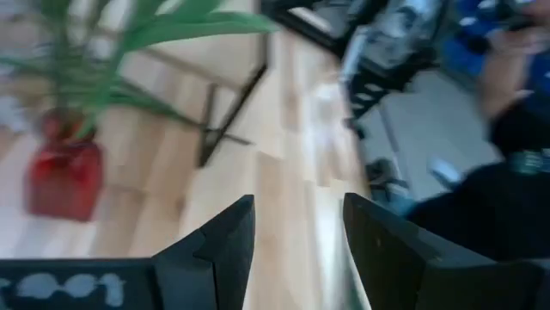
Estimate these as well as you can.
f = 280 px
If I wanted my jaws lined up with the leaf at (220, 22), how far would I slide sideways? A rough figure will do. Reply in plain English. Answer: The lateral shift required before the jaws line up with the leaf at (220, 22) is 5 cm to the left.
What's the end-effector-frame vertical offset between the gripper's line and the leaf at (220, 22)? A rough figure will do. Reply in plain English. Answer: To line the gripper up with the leaf at (220, 22) in its own frame, it must move 8 cm up.
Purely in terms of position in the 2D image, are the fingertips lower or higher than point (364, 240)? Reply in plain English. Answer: In the 2D image, the fingertips appear higher than point (364, 240).
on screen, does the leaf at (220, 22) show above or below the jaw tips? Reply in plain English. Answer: In the camera image, the leaf at (220, 22) is above the jaw tips.
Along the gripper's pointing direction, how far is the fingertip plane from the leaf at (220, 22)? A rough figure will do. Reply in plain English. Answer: The approach-axis offset between the TCP and the leaf at (220, 22) is 10 cm.
